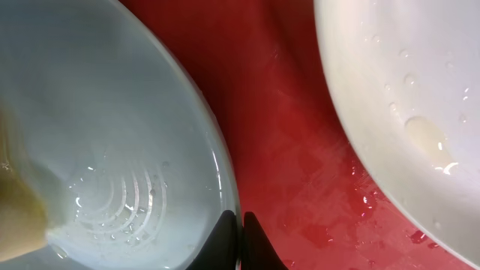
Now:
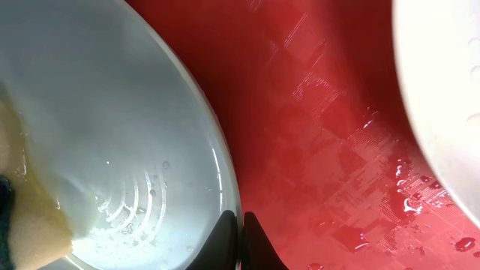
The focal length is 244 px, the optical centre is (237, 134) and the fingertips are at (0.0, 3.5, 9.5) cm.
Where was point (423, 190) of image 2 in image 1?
[377, 188]
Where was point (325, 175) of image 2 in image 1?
[287, 177]
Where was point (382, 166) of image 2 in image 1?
[338, 167]
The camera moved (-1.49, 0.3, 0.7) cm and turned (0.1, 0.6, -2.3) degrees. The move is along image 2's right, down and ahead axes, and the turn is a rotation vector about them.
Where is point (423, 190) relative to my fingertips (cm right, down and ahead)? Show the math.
In image 1: (377, 188)
Lens distortion: small
With the camera's turn undone = (377, 188) rotated by (-0.1, -0.6, 2.3) degrees = (371, 194)
Parallax in x = 371 - 423 = -52 px
Pixels from centre = 371 - 237 = 134 px
Depth = (focal length * move right - pixels from centre * move ahead) / parallax = (244 * (-1.49) - 134 * 0.7) / (-52) = (-363.56 - 93.8) / (-52) = -457.36 / (-52) = 8.8 cm
Right of the camera = (x - centre x) * depth / focal length = (423 - 237) * 8.8 / 244 = 6.7 cm
Down from the camera = (y - centre y) * depth / focal length = (190 - 134) * 8.8 / 244 = 2.0 cm
Offset = (right, down, depth) - fingertips = (6.7, 2.0, 8.8) - (0.0, 3.5, 9.5) = (6.7, -1.5, -0.7) cm
Would the fingertips close on that exact spot? no
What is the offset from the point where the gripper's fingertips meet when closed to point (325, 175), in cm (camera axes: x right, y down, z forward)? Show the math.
In image 1: (287, 177)
Lens distortion: small
With the camera's turn undone = (287, 177) rotated by (-0.1, -0.6, 2.3) degrees = (283, 179)
Parallax in x = 283 - 325 = -42 px
Pixels from centre = 283 - 237 = 46 px
Depth = (focal length * move right - pixels from centre * move ahead) / parallax = (244 * (-1.49) - 46 * 0.7) / (-42) = (-363.56 - 32.2) / (-42) = -395.76 / (-42) = 9.4 cm
Right of the camera = (x - centre x) * depth / focal length = (325 - 237) * 9.4 / 244 = 3.4 cm
Down from the camera = (y - centre y) * depth / focal length = (175 - 134) * 9.4 / 244 = 1.6 cm
Offset = (right, down, depth) - fingertips = (3.4, 1.6, 9.4) - (0.0, 3.5, 9.5) = (3.4, -1.9, -0.1) cm
Would the fingertips close on that exact spot? maybe
